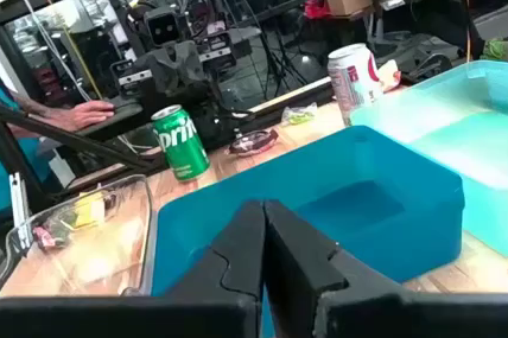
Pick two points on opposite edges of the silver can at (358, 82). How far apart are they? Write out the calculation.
Physical size ≈ 6.5 cm
Opposite edges: (333, 89), (378, 77)
Size in pixels = √((378 − 333)² + (89 − 77)²) = 47 px
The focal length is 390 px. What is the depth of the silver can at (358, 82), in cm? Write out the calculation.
Depth = focal length × physical size ÷ size in pixels = 390 × 6.5 ÷ 47 = 53.9 cm
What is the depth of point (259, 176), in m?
0.449
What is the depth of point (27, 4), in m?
3.467
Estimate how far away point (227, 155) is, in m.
0.706
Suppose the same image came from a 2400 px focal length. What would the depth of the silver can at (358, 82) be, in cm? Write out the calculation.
Depth = focal length × physical size ÷ size in pixels = 2400 × 6.5 ÷ 47 = 331.9 cm
